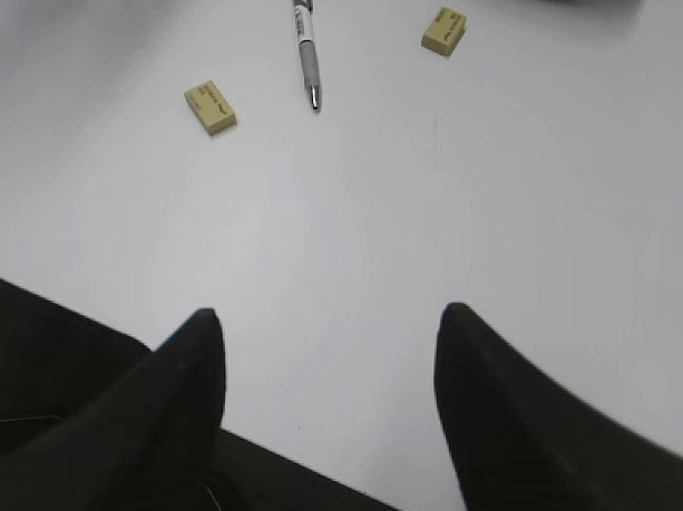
Input: Which lies at a shorter distance from the camera: the spot at pixel (39, 391) or the spot at pixel (497, 209)?
Output: The spot at pixel (497, 209), it seems.
Input: Please give distance of the spot at pixel (617, 293) from the pen located at (305, 48).
Output: Somewhere around 26.1 centimeters.
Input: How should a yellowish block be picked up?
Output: Gently, by two opposite sides.
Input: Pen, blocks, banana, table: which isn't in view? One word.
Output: Banana
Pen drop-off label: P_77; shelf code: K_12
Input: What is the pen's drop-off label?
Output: The pen's drop-off label is P_77.
Input: Camera-to-pen located at (305, 48) range?
Output: Roughly 38.0 centimeters.
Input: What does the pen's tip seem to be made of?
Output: The pen's tip seems to be made of metal.
